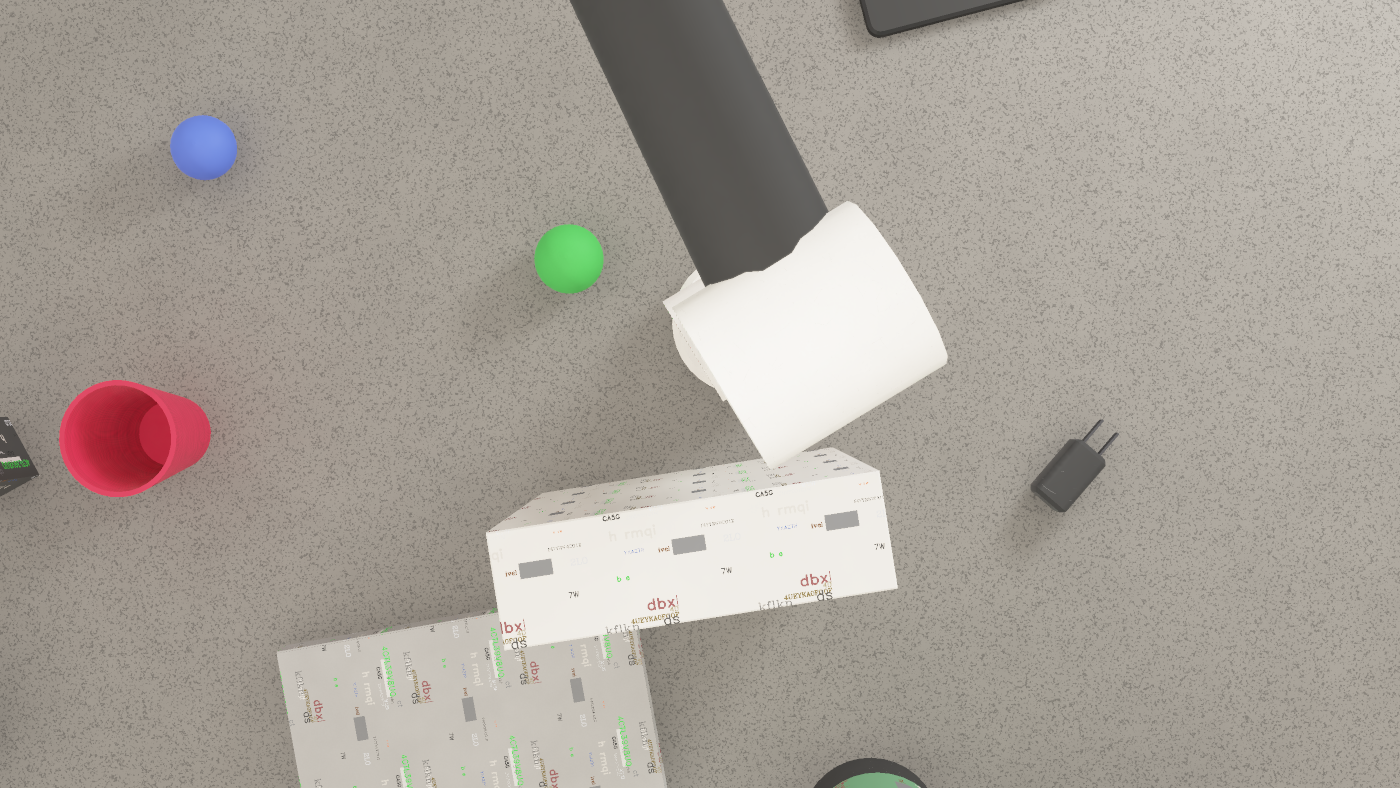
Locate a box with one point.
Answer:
(690, 547)

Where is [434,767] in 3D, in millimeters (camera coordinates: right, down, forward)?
(-164, 231, 1015)

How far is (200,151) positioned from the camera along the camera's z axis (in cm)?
100.1

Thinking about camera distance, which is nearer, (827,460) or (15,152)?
(827,460)

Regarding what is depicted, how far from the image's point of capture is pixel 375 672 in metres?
1.015

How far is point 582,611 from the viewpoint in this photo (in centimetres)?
76.6

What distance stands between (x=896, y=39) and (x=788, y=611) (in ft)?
1.208

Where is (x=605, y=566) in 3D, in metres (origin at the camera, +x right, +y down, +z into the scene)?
(-0.044, 0.080, 0.766)

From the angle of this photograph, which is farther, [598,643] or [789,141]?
[598,643]

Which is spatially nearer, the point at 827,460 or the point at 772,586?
the point at 772,586

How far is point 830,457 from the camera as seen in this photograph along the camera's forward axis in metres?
0.933

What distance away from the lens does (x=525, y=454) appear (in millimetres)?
1041

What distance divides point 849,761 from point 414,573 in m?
0.300

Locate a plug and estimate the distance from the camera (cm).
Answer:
[1070,472], 101.5 cm

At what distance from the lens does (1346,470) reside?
1.040 m

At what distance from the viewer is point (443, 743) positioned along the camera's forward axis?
3.330 feet

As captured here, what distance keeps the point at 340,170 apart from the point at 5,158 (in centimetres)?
21.2

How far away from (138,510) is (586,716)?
0.313 meters

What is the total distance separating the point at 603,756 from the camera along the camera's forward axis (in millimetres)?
1015
